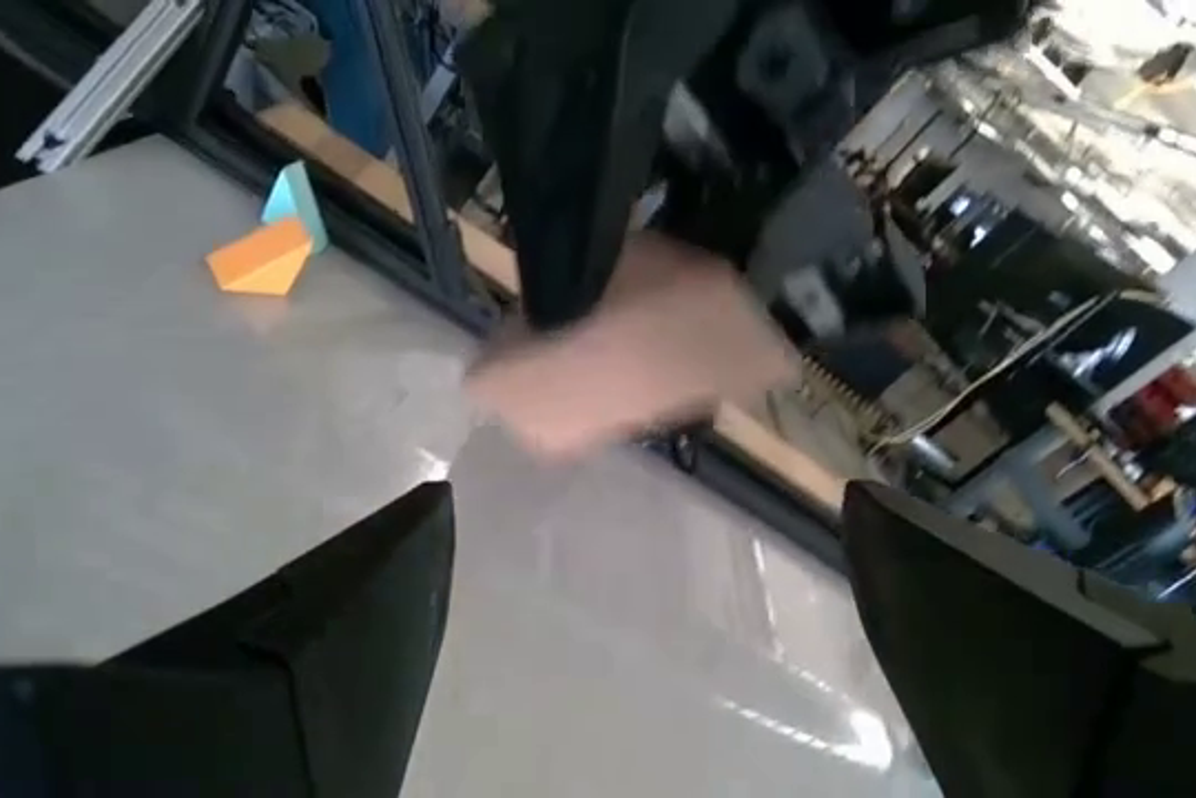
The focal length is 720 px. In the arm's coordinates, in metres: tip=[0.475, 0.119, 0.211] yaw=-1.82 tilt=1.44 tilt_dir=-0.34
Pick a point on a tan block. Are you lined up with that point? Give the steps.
Tan block: at (616, 400)
Going straight down, the gripper lands: below the image
Error right in the image ≈ -0.004 m
Error up in the image ≈ 0.026 m
Image right, in the arm's axes = (cos(yaw), sin(yaw)) = (cos(-1.82), sin(-1.82)) = (-0.247, -0.969)
Image up, in the arm's axes = (-sin(yaw), cos(yaw)) = (0.969, -0.247)
Move = error right * image right + error up * image up = -0.004 * (-0.247, -0.969) + 0.026 * (0.969, -0.247) = (0.026, -0.003) m
Goal = tip + move = (0.475, 0.119) + (0.026, -0.003) = (0.501, 0.116) m
Length of the move = sqrt(0.026^2 + (-0.003)^2) = 0.026 m
Lined up (within 0.02 m)? 0.026 >= 0.02, so no
